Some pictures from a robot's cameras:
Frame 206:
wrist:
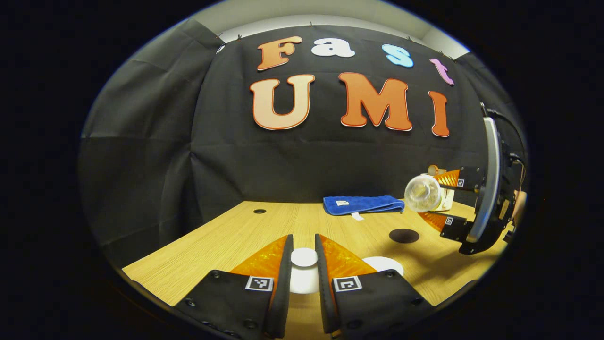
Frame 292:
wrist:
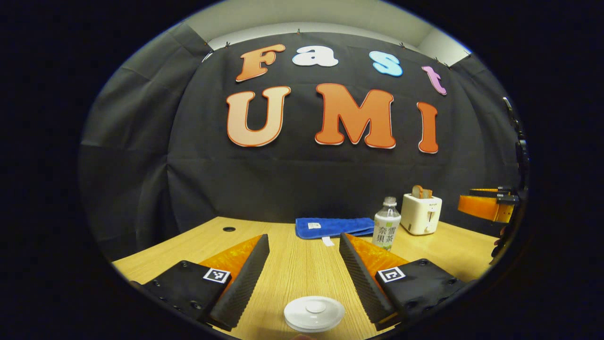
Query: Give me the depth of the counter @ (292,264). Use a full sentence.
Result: The range from the camera to the counter @ (292,264) is 33.9 centimeters.
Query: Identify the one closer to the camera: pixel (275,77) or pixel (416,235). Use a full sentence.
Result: Comparing how far pixel (275,77) and pixel (416,235) are from the camera, the nearer is pixel (416,235).
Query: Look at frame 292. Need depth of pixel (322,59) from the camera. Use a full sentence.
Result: The camera is separated from pixel (322,59) by 53.9 centimeters.
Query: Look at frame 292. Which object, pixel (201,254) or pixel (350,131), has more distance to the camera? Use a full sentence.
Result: Of pixel (201,254) and pixel (350,131), the one farther from the camera is pixel (350,131).
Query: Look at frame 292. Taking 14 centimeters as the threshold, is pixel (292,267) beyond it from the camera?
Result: Yes.
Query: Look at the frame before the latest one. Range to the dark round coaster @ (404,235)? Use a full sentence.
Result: The dark round coaster @ (404,235) appears at a camera distance of 33.6 centimeters.
